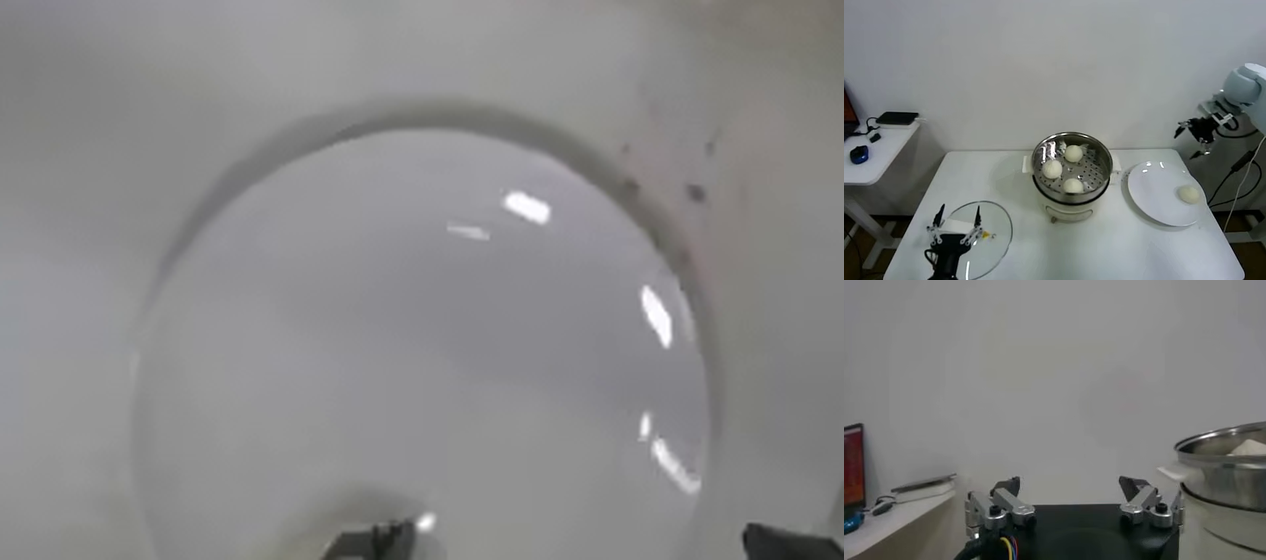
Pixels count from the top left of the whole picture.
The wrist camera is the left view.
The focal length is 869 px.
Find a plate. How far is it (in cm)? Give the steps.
Pixel: (429, 352)
Edges: (144, 366), (705, 377)
Size in pixels = sqrt((705 - 144)**2 + (377 - 366)**2) = 561 px
Physical size ~ 31.5 cm
Distance = focal length * physical size / size in pixels = 869 * 31.5 / 561 = 48.8 cm
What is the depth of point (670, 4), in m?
0.518
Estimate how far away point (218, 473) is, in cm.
46.7
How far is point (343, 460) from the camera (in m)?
0.484
